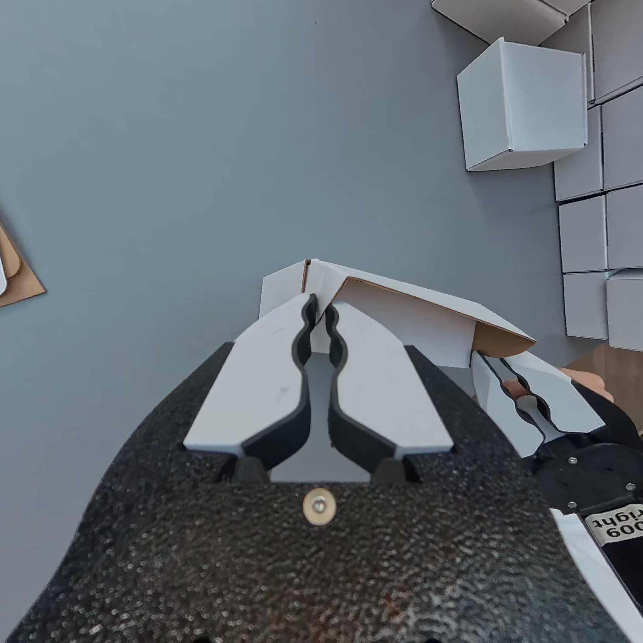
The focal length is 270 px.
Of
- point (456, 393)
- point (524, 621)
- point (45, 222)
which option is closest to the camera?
point (524, 621)

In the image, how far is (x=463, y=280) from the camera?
0.35 m

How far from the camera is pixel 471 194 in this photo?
0.34m

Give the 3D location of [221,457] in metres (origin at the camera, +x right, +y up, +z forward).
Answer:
(-0.023, -0.031, 0.061)

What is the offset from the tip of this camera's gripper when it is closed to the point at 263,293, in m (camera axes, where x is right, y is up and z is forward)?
(-0.051, 0.014, 0.097)

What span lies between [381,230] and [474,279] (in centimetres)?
15.8

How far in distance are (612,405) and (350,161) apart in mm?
295

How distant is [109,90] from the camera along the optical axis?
0.19 metres

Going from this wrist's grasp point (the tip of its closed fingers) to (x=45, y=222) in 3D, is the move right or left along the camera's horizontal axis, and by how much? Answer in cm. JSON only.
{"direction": "left", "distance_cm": 19.0}

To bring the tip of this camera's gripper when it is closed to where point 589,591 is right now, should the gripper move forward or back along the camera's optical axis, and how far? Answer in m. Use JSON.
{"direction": "back", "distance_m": 0.100}

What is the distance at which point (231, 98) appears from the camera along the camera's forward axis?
22.6 centimetres

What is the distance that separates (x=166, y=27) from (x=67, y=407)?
11.58 inches

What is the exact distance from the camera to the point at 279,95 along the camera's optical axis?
0.791ft

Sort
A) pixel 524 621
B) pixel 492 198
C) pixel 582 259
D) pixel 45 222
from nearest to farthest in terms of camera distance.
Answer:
1. pixel 524 621
2. pixel 45 222
3. pixel 492 198
4. pixel 582 259

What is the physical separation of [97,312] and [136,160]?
0.12m

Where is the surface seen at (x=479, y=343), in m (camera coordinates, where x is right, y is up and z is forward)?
(0.124, -0.018, 0.212)

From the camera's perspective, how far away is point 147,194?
0.683 feet

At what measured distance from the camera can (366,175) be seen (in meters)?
0.28

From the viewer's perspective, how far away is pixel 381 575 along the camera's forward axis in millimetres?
41

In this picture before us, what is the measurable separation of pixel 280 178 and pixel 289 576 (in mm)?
270

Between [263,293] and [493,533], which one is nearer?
[493,533]

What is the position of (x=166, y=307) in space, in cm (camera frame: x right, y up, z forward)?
(-12.6, 1.2, 22.0)

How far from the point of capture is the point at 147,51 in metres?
0.20

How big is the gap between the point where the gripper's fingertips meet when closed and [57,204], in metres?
0.20

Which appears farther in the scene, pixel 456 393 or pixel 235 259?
pixel 235 259

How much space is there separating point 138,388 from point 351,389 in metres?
0.21
